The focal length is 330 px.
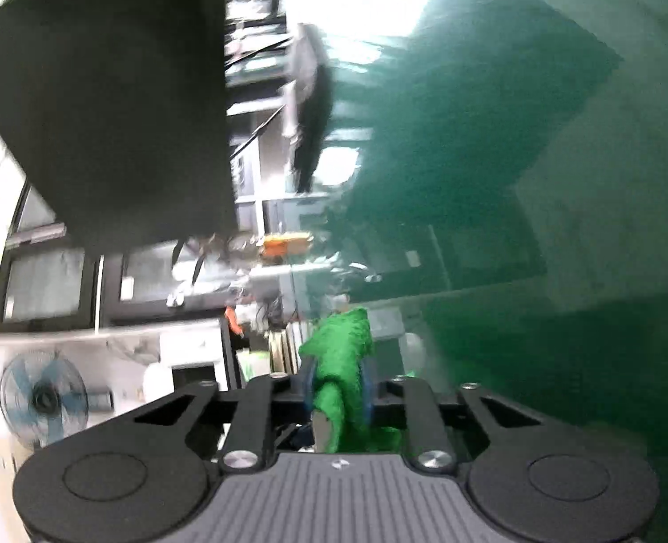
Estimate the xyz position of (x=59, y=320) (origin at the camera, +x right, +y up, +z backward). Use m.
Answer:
(-1.244, -0.207, -1.107)

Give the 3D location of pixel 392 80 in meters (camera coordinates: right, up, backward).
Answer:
(0.033, 0.108, -0.163)

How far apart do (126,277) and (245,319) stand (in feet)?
2.863

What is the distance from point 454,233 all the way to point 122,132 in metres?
0.410

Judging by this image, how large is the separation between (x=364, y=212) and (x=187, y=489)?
20.7cm

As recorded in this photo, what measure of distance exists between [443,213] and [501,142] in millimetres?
47

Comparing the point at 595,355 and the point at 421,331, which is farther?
the point at 421,331

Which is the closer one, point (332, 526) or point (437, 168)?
point (332, 526)

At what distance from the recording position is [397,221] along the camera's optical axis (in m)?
0.182

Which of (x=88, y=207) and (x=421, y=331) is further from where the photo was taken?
(x=88, y=207)

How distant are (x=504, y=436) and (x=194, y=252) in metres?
0.898

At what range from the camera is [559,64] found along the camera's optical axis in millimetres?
64

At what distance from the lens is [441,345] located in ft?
0.483

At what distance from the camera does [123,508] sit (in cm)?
3.5

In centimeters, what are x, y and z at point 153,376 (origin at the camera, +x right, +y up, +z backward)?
(-65.5, -37.5, -102.9)

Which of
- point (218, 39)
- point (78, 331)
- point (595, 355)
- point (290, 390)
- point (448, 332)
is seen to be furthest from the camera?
point (78, 331)

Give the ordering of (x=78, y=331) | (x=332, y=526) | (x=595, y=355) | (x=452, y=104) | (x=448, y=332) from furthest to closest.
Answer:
(x=78, y=331) > (x=448, y=332) > (x=452, y=104) > (x=595, y=355) > (x=332, y=526)

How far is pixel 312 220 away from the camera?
397 millimetres

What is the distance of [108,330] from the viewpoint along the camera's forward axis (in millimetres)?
1158

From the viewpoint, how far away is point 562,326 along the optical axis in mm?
80

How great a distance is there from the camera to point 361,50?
0.195 metres

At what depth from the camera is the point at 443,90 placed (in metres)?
0.122

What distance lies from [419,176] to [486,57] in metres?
0.070
